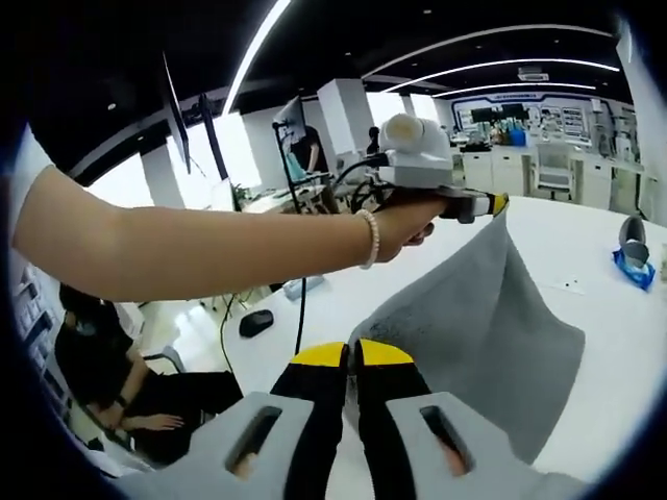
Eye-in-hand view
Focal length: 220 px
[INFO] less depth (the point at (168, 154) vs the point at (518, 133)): The point at (518, 133)
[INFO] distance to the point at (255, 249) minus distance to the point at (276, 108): -4.37 m
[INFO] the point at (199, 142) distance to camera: 3.65 m
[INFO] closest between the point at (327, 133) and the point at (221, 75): The point at (221, 75)
